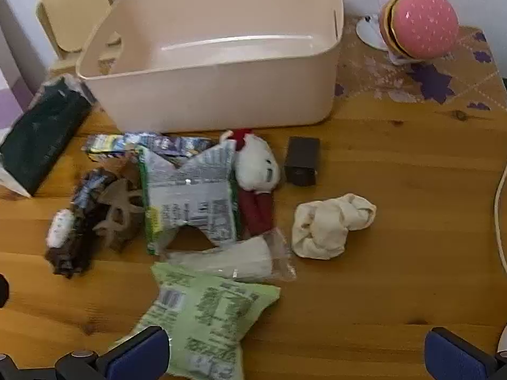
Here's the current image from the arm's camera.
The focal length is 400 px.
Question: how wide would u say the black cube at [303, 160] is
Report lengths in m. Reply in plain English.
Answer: The span of the black cube at [303, 160] from edge to edge is 0.034 m.

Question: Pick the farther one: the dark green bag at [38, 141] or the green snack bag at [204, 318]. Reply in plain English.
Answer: Of the dark green bag at [38, 141] and the green snack bag at [204, 318], the one sitting further away is the dark green bag.

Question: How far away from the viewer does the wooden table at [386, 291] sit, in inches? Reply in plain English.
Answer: The z-distance from the camera to the wooden table at [386, 291] is 14.5 in.

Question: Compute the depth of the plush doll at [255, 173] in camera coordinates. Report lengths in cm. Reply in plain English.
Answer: The distance between the lens and the plush doll at [255, 173] is 37.9 cm.

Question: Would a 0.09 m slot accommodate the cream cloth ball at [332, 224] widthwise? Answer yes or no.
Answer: Yes.

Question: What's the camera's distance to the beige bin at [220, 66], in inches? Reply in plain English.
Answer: The beige bin at [220, 66] is at a depth of 14.2 in.

